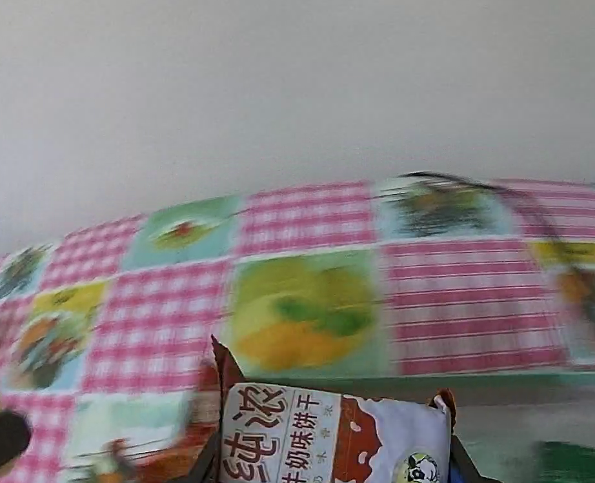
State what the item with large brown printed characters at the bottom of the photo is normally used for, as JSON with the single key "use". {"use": "holding biscuits to be eaten as a snack"}
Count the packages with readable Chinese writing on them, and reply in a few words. Just one
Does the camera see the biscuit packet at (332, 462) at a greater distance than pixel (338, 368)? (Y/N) N
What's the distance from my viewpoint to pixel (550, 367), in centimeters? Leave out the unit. 21.2
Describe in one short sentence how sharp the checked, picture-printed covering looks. The covering looks blurry, with its printed pictures smeared and soft.
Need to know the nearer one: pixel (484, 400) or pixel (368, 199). pixel (484, 400)
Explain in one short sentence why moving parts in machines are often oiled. Oil reduces friction and wear between parts that rub together.
